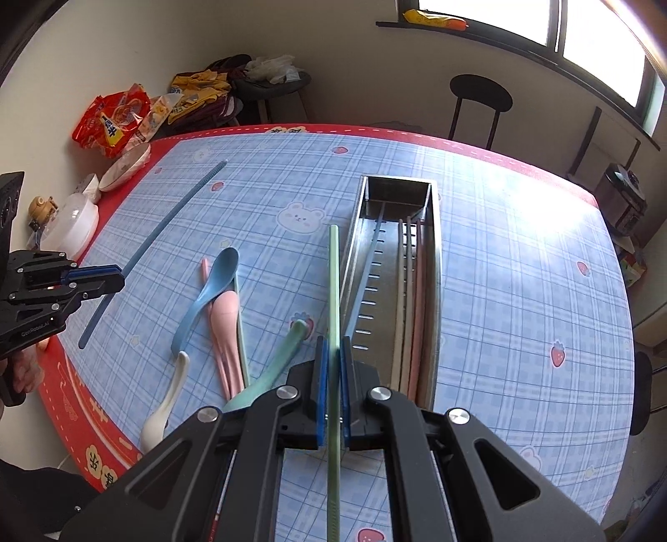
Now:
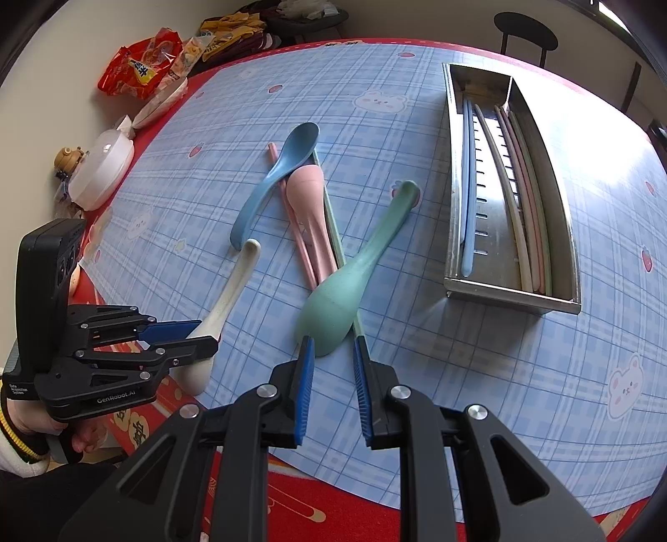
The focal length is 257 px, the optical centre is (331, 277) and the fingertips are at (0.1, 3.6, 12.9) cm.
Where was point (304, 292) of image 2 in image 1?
[223, 401]
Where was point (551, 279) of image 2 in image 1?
[415, 398]
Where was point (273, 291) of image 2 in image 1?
[202, 396]
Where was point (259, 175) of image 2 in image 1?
[193, 290]
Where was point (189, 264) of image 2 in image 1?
[142, 359]
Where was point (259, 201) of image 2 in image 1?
[192, 320]
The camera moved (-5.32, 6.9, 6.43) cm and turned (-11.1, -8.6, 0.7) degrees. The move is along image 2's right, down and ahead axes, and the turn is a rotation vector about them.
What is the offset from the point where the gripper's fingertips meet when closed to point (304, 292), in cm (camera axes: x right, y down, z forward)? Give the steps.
In image 1: (223, 401)
Lens distortion: too large to triangulate
Estimated depth ≈ 19.5 cm
Right of the camera = (x - centre x) * depth / focal length = (304 - 331) * 19.5 / 257 = -2.0 cm
Down from the camera = (y - centre y) * depth / focal length = (292 - 277) * 19.5 / 257 = 1.1 cm
Offset = (right, down, depth) - fingertips = (-2.0, 1.1, 19.5) - (0.1, 3.6, 12.9) = (-2.1, -2.5, 6.6) cm
Would the fingertips close on that exact spot? no
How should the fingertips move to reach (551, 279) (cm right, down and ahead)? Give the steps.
In image 1: (415, 398)
Lens distortion: too large to triangulate
Estimated depth ≈ 13.6 cm
Right of the camera ≈ 16.0 cm
Down from the camera ≈ 0.2 cm
Offset = (right, down, depth) - fingertips = (16.0, 0.2, 13.6) - (0.1, 3.6, 12.9) = (15.9, -3.4, 0.7) cm
Would the fingertips close on that exact spot? no
